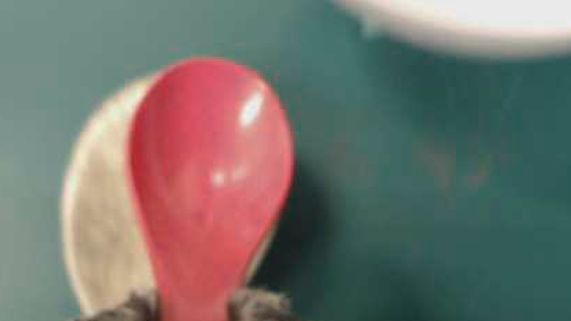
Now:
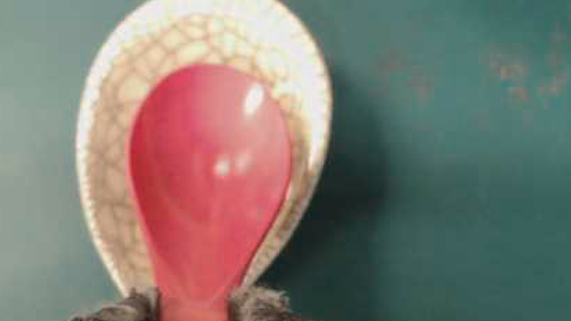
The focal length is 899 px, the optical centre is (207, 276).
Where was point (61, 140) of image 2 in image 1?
[49, 198]
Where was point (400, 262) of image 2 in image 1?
[338, 320]
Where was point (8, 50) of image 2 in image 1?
[8, 118]
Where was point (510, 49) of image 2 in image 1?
[440, 146]
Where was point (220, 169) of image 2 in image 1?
moved
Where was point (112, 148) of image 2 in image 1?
[95, 206]
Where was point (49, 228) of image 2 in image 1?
[33, 274]
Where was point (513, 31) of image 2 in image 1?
[443, 131]
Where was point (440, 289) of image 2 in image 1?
out of view
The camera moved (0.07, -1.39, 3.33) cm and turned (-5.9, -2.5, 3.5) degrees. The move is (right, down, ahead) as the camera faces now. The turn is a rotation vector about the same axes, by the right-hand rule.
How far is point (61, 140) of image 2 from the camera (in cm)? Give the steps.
Same point in image 1: (49, 198)
Lens distortion: small
With the camera's turn undone = (49, 198) rotated by (5.9, 2.5, -3.5) degrees = (80, 113)
Disparity in y = 113 − 140 = -27 px
Pixels from centre = 113 − 276 = -163 px
Depth = (focal length × move down − pixels from centre × move ahead) ÷ disparity = (899 × (-1.39) − (-163) × 3.33) ÷ (-27) = (-1249.61 − (-542.79)) ÷ (-27) = -706.82 ÷ (-27) = 26.2 cm
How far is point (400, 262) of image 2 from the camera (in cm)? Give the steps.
Same point in image 1: (338, 320)
Lens distortion: small
With the camera's turn undone = (338, 320) rotated by (5.9, 2.5, -3.5) degrees = (378, 218)
Disparity in y = 218 − 262 = -44 px
Pixels from centre = 218 − 276 = -58 px
Depth = (focal length × move down − pixels from centre × move ahead) ÷ disparity = (899 × (-1.39) − (-58) × 3.33) ÷ (-44) = (-1249.61 − (-193.14)) ÷ (-44) = -1056.47 ÷ (-44) = 24.0 cm
